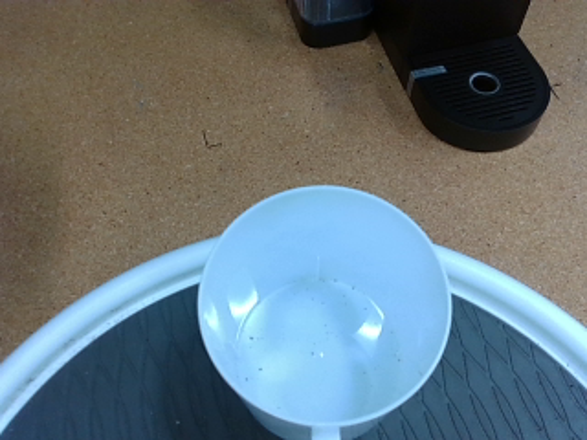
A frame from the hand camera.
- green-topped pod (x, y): no green-topped pod in view
- straight-line distance the spot at (x=268, y=349) to the cup at (x=323, y=308): 2.7 centimeters
- estimated 3D distance, the spot at (x=112, y=336) to the spot at (x=334, y=200): 11.8 centimeters
- straight-line distance the spot at (x=373, y=340) to the spot at (x=430, y=153): 31.8 centimeters
